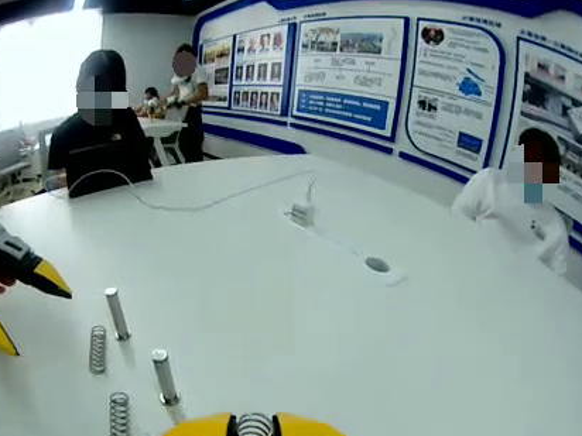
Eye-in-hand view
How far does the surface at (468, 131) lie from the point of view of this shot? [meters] 1.728
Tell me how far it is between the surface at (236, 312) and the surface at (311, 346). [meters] 0.090
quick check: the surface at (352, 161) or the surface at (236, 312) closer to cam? surface at (236, 312)
